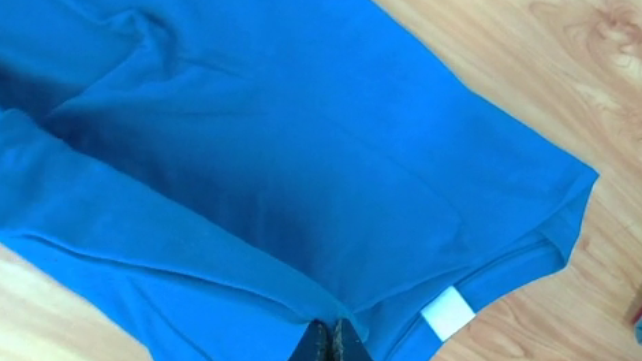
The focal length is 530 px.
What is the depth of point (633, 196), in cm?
32.8
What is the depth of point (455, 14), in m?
0.29
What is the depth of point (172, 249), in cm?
23.0
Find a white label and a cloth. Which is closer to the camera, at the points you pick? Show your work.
White label: pixel (448, 312), depth ≈ 31.6 cm
Cloth: pixel (230, 155), depth ≈ 28.4 cm
Compare the depths: 28.4 < 31.6
Closer to the camera: cloth
